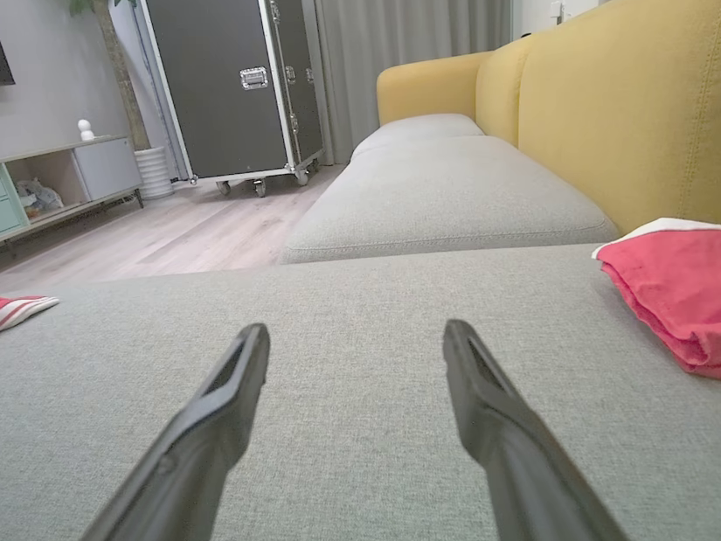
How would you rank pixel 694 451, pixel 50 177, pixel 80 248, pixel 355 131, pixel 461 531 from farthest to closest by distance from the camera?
pixel 355 131
pixel 50 177
pixel 80 248
pixel 694 451
pixel 461 531

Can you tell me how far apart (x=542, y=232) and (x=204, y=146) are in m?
2.626

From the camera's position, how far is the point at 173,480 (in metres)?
0.062

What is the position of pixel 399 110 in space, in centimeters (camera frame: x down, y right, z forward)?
(-103.0, 25.2, 286.3)

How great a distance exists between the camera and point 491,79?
2.099 meters

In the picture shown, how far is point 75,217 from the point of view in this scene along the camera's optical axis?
119.87 inches

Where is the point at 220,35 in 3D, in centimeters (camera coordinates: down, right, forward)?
(-136.3, -81.2, 255.6)

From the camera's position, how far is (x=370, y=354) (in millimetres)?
306

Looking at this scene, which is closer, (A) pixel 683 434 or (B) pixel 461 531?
(B) pixel 461 531

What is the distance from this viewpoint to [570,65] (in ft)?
3.288

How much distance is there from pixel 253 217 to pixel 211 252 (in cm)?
54.9

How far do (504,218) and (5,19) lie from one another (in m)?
3.276

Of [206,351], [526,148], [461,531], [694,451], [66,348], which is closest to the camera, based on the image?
[461,531]

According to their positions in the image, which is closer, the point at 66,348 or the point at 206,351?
the point at 206,351

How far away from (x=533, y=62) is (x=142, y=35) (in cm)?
356.9

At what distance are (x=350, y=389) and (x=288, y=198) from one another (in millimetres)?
2555

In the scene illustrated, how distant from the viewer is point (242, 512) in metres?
0.205

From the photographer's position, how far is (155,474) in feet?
0.204

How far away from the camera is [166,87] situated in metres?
2.696

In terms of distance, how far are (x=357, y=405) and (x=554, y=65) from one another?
115.5 centimetres

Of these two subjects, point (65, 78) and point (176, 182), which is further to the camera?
point (176, 182)

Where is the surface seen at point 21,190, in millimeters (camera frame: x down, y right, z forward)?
(-468, -1963, 2439)

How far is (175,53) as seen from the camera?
262.1 centimetres
